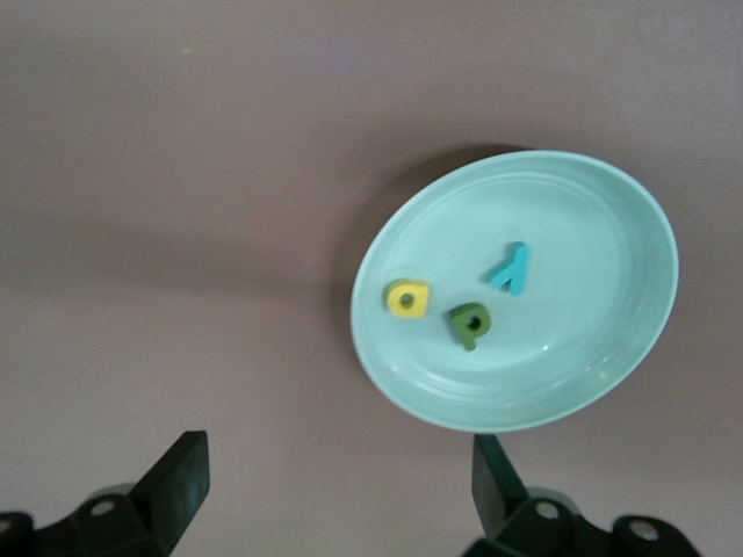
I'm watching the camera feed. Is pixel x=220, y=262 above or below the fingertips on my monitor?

above

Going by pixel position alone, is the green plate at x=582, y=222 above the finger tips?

yes

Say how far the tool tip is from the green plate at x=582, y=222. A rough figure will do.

8 in

